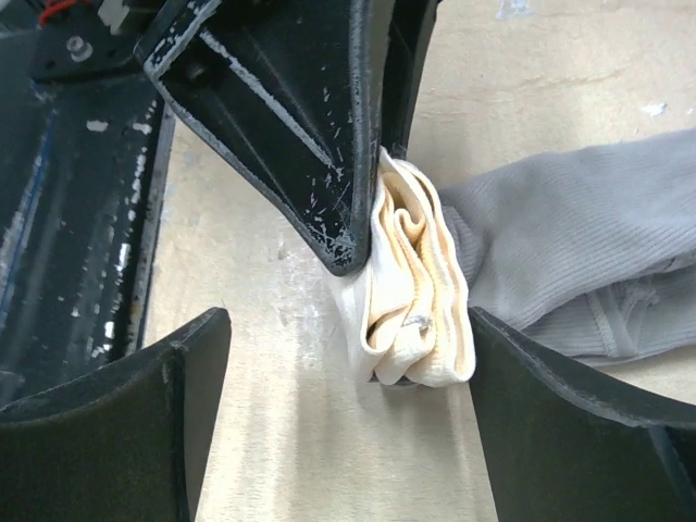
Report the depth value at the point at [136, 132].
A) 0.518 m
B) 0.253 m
B) 0.253 m
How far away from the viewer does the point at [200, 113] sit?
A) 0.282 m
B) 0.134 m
B) 0.134 m
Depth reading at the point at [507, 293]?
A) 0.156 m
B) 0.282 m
A) 0.156 m
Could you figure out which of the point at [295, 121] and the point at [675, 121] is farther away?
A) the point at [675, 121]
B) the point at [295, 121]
A) the point at [675, 121]
